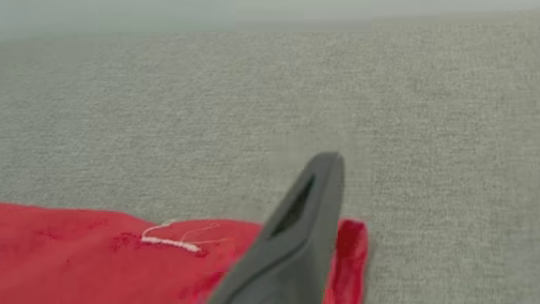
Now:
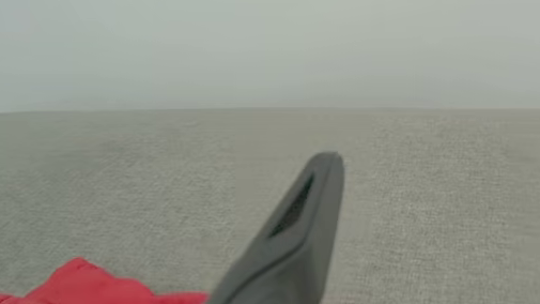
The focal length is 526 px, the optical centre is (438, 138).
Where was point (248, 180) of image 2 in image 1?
[39, 154]
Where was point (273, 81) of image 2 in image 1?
out of view
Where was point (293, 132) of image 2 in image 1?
[124, 71]
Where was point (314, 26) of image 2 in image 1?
out of view
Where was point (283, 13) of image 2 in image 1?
out of view
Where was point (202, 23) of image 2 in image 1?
out of view
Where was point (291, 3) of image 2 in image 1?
out of view
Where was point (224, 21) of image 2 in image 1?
out of view
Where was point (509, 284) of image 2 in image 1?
out of view
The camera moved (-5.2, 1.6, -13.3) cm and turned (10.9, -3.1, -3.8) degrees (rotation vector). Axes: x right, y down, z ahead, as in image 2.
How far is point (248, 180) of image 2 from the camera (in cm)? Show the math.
Same point in image 1: (39, 154)
Lens distortion: too large to triangulate
Depth ≈ 41.9 cm
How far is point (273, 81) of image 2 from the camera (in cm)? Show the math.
Same point in image 1: out of view, so can't triangulate
Depth ≈ 72.4 cm
